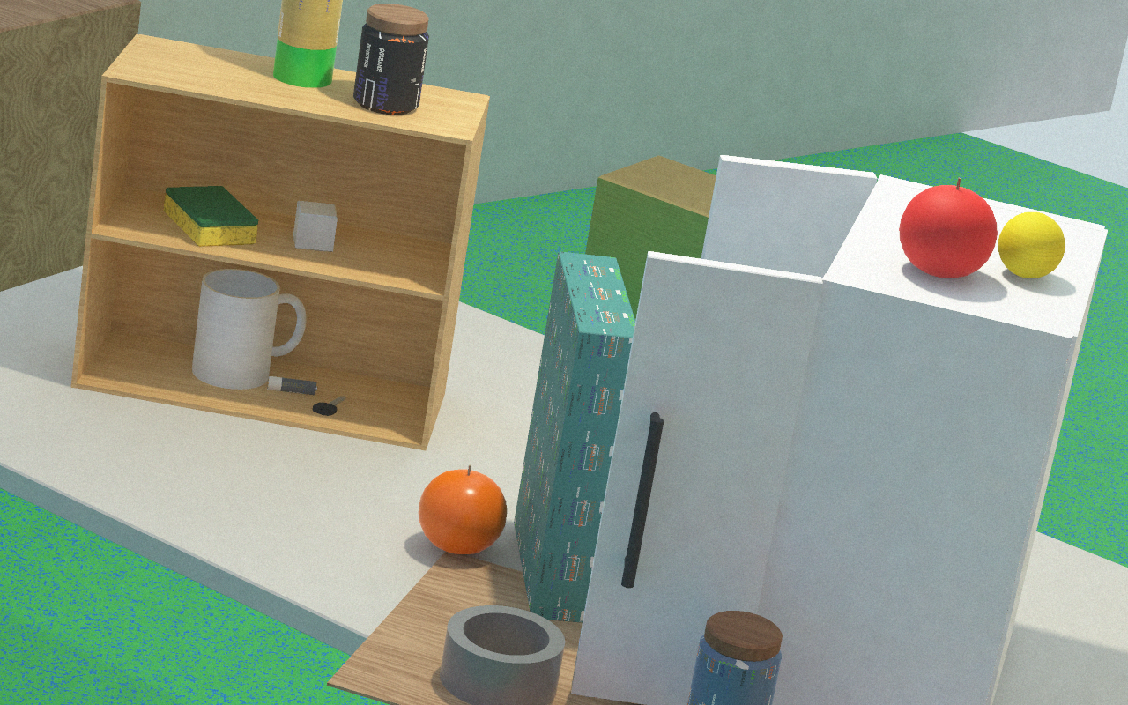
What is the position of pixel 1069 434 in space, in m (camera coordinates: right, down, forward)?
(0.972, 0.158, 5.710)

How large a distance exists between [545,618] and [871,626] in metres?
0.331

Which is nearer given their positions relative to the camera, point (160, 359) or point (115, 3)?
point (160, 359)

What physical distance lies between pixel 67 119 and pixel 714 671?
9.518 ft

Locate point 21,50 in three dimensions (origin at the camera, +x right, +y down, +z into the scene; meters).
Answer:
(-0.903, -0.502, 4.943)

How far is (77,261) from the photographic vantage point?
17.249 ft

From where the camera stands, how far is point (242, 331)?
10.035ft

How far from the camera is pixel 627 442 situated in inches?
98.39

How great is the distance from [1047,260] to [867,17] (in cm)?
460.2

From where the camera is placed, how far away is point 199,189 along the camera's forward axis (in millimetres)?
3060

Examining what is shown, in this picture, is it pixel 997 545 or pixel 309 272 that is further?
pixel 309 272

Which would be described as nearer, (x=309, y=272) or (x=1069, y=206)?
(x=309, y=272)

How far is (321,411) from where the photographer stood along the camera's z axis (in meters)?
3.057

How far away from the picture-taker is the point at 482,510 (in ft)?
9.105

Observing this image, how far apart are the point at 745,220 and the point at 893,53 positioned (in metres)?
4.507

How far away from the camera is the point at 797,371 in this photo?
2.472m

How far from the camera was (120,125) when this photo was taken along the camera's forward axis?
3024mm
